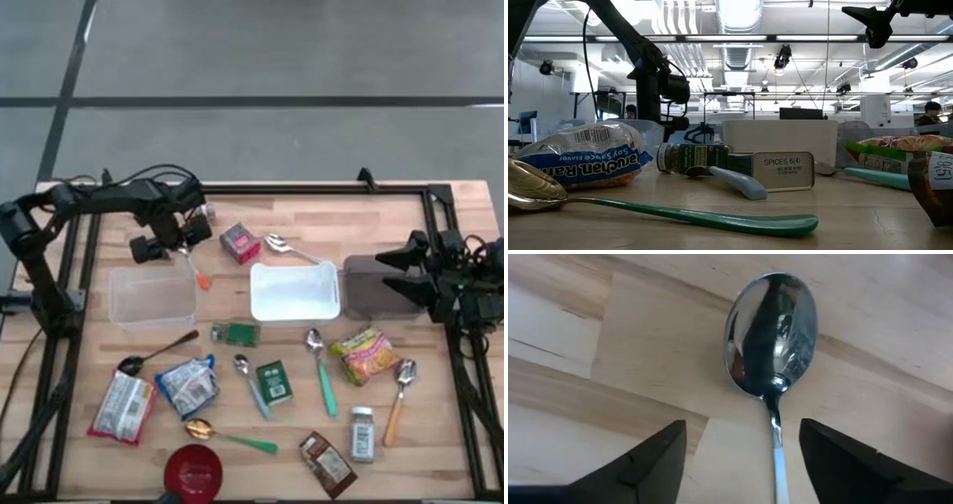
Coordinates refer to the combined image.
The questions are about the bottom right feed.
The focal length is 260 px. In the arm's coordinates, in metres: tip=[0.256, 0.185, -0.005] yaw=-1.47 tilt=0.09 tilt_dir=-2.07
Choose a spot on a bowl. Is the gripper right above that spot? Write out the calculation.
Bowl: at (771, 333)
Spot straight below the gripper: (741, 419)
Gap right in the image ~ 0.007 m
Gap up in the image ~ 0.041 m
Image right, in the arm's axes = (cos(yaw), sin(yaw)) = (cos(-1.47), sin(-1.47)) = (0.101, -0.995)
Image up, in the arm's axes = (-sin(yaw), cos(yaw)) = (0.995, 0.101)
Move = gap right * image right + gap up * image up = 0.007 * (0.101, -0.995) + 0.041 * (0.995, 0.101) = (0.042, -0.003) m
Target = tip + move = (0.256, 0.185) + (0.042, -0.003) = (0.298, 0.182) m
Length of the move = sqrt(0.042**2 + (-0.003)**2) = 0.042 m
Lined up (within 0.02 m)? 0.042 >= 0.02, so no
